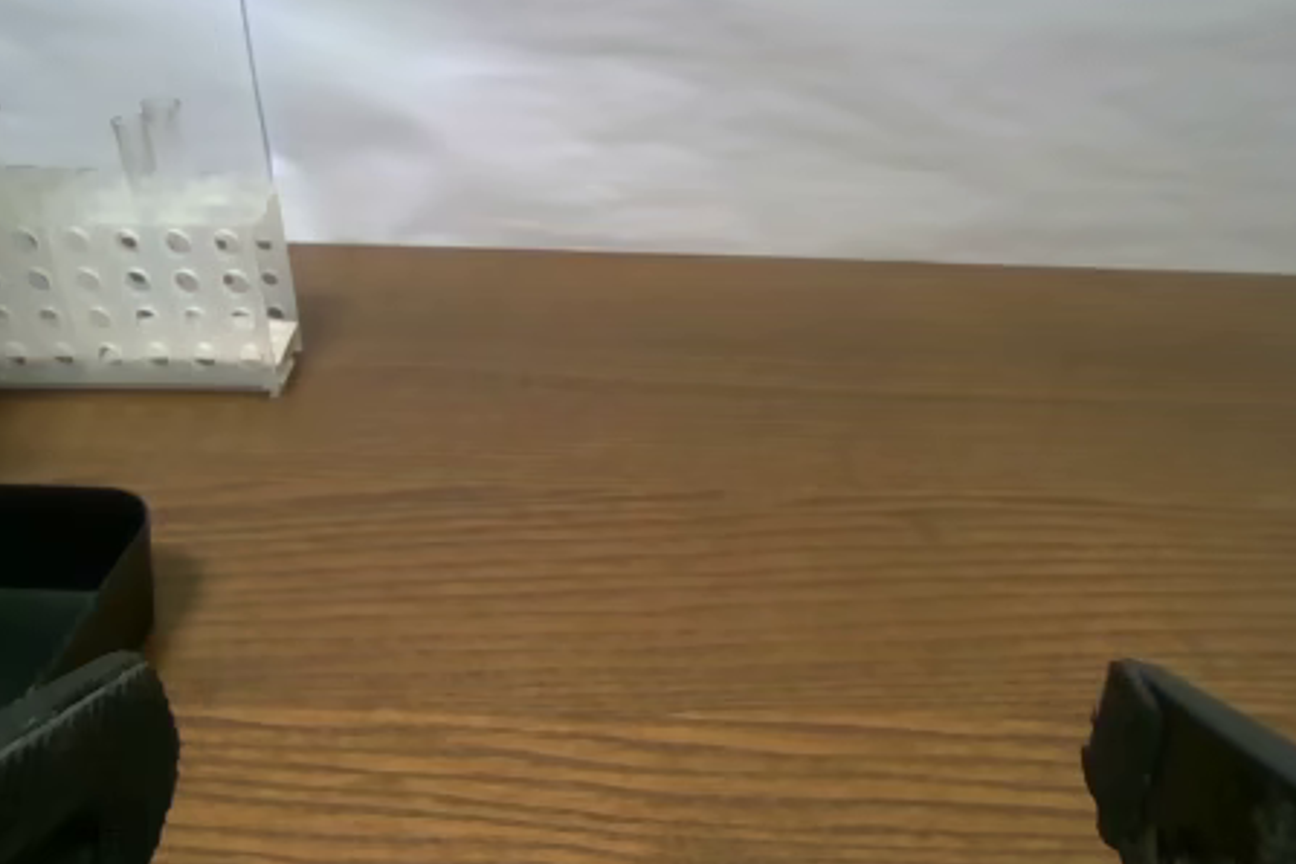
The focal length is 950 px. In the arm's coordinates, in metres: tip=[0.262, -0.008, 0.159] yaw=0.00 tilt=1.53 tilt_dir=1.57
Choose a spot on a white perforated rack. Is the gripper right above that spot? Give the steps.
White perforated rack: pixel (71, 285)
Where the gripper would land: below the image
Gap right in the image ≈ -0.256 m
Gap up in the image ≈ 0.330 m
Image right, in the arm's axes = (cos(yaw), sin(yaw)) = (cos(0.00), sin(0.00)) = (1.000, 0.000)
Image up, in the arm's axes = (-sin(yaw), cos(yaw)) = (0.000, 1.000)
Move = gap right × image right + gap up × image up = -0.256 × (1.000, 0.000) + 0.330 × (0.000, 1.000) = (-0.256, 0.330) m
New position = tip + move = (0.262, -0.008) + (-0.256, 0.330) = (0.006, 0.322) m
Distance to move = √((-0.256)² + 0.330²) = 0.418 m
Lined up (within 0.02 m)? 0.418 ≥ 0.02, so no
